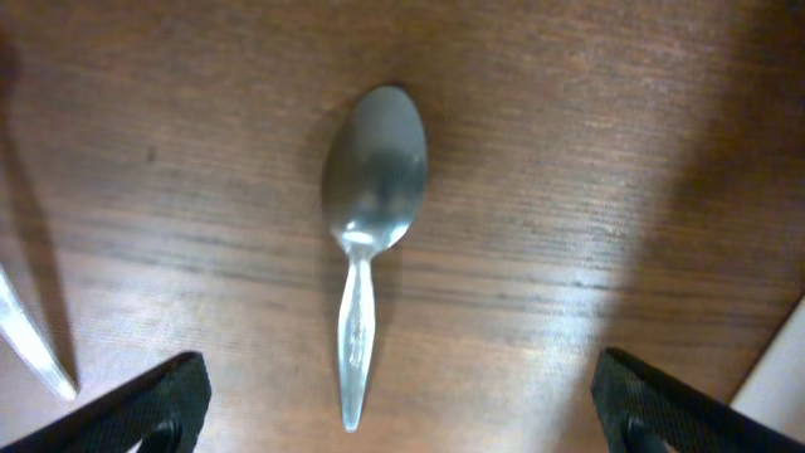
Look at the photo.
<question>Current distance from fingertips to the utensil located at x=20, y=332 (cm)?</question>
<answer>About 14.4 centimeters straight-line.</answer>
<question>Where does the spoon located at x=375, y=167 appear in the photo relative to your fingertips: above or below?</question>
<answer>The spoon located at x=375, y=167 appears above the fingertips in the photo.</answer>
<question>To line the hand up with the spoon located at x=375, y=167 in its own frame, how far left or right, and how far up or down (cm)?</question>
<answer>You'd move 0.7 centimeters to the left and 3.9 centimeters up.</answer>
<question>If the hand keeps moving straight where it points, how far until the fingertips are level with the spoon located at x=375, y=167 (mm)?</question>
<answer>Estimated 33 millimeters.</answer>
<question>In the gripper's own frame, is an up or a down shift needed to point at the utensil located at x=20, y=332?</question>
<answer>Shift down.</answer>
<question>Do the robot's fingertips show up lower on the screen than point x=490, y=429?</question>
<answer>No.</answer>
